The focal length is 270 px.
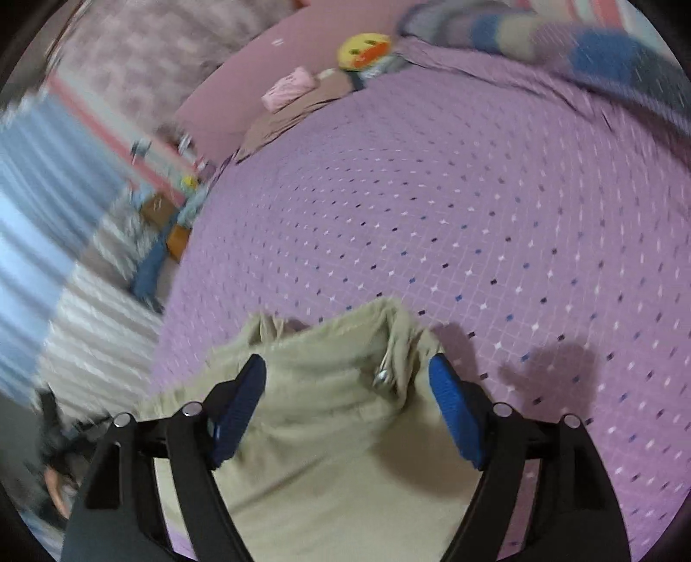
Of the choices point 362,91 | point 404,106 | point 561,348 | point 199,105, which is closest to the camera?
point 561,348

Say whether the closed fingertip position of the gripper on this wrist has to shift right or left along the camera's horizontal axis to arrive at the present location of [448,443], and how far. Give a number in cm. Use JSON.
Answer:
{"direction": "right", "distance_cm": 10.1}

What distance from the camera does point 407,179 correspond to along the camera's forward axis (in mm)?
460

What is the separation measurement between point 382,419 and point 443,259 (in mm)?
219

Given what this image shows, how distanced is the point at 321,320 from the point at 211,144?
163.1 cm

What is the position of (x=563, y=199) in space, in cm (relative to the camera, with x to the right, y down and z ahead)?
(31.5, -12.2, 27.1)

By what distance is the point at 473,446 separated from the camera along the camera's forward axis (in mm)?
65

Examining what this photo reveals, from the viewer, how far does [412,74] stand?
2.505ft

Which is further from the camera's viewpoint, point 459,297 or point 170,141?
point 170,141

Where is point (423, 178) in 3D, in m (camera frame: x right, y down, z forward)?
(0.143, -0.190, 0.443)

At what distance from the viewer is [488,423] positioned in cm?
6.8

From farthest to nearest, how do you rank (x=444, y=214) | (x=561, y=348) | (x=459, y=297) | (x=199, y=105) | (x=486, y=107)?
(x=199, y=105) → (x=486, y=107) → (x=444, y=214) → (x=459, y=297) → (x=561, y=348)

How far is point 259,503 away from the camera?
0.805 ft

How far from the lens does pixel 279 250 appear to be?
567 mm

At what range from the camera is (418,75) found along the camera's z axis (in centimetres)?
73.0

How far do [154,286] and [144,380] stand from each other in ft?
1.980

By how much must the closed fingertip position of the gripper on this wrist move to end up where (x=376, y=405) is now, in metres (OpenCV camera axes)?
(0.032, 0.090, 0.124)

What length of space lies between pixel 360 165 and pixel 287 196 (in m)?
0.227

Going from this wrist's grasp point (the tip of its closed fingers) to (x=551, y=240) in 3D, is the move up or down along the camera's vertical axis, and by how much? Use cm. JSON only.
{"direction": "up", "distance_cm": 9.3}

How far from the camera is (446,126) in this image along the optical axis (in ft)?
1.599

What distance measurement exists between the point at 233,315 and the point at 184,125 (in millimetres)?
1566

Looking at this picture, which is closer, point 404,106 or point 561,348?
point 561,348

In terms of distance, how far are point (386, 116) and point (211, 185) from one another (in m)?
1.135

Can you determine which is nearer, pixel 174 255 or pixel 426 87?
pixel 426 87

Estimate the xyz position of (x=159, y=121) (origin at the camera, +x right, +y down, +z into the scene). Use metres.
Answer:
(-1.270, -1.109, 1.233)

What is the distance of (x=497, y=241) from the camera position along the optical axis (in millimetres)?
310

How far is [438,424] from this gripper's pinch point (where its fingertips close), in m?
0.172
